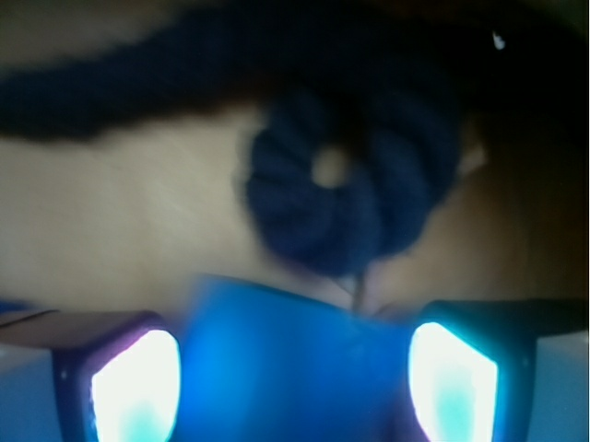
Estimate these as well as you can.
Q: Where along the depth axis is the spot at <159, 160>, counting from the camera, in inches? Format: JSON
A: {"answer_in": 4.0}
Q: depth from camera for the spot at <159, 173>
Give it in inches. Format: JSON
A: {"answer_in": 4.0}
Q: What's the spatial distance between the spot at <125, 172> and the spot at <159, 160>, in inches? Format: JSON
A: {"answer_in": 0.5}
